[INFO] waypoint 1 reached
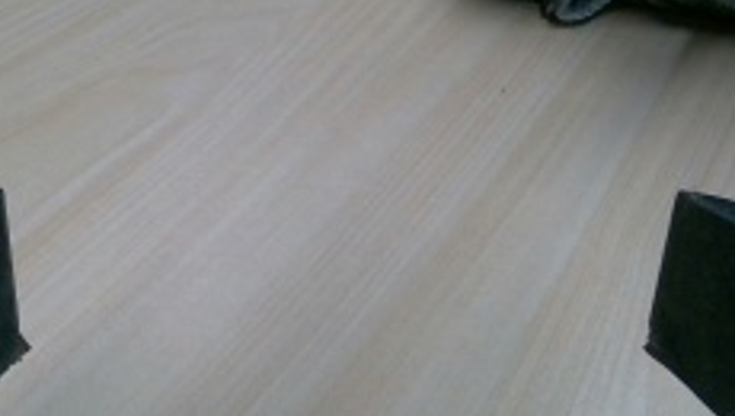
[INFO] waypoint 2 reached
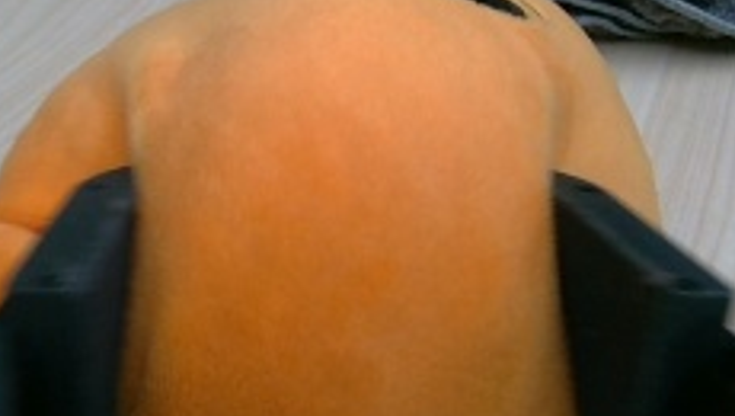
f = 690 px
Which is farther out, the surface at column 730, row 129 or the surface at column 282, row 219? The surface at column 730, row 129.
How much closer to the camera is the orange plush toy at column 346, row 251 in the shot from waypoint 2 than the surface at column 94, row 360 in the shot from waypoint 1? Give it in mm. 69 millimeters.
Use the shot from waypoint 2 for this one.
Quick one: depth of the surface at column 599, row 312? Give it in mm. 84 millimeters.
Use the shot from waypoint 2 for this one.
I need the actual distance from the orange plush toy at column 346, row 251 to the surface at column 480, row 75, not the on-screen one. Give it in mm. 31 millimeters.
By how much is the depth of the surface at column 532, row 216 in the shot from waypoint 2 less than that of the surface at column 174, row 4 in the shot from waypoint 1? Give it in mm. 156 millimeters.
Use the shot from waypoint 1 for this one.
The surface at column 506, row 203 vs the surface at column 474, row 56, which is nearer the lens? The surface at column 506, row 203.
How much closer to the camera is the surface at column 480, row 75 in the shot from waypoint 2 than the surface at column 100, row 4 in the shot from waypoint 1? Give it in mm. 149 millimeters.
